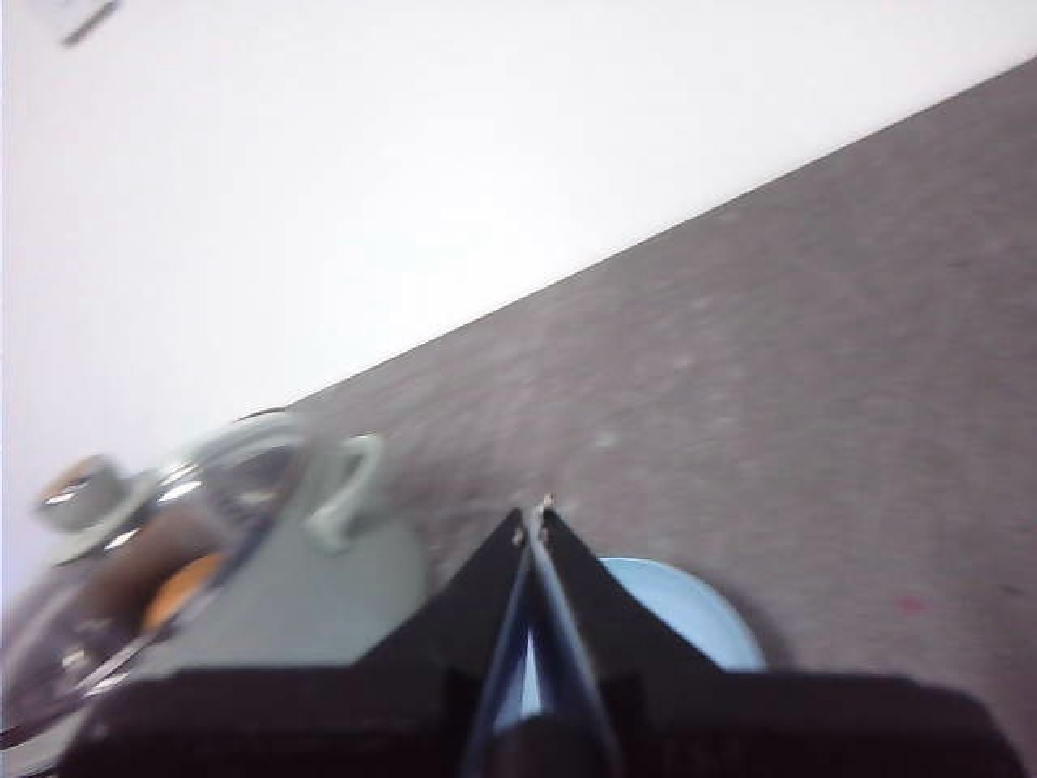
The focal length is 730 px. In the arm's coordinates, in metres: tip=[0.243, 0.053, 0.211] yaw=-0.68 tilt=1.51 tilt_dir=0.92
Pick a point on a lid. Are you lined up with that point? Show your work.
Lid: at (164, 543)
Going straight down, the gripper lands: below the image
Offset right in the image ≈ -0.319 m
Offset up in the image ≈ 0.288 m
Image right, in the arm's axes = (cos(yaw), sin(yaw)) = (cos(-0.68), sin(-0.68)) = (0.778, -0.629)
Image up, in the arm's axes = (-sin(yaw), cos(yaw)) = (0.629, 0.778)
Move = offset right · image right + offset up · image up = -0.319 · (0.778, -0.629) + 0.288 · (0.629, 0.778) = (-0.067, 0.425) m
New position = tip + move = (0.243, 0.053) + (-0.067, 0.425) = (0.176, 0.478) m
Distance to move = √((-0.067)² + 0.425²) = 0.430 m
Lined up (within 0.02 m)? 0.430 ≥ 0.02, so no
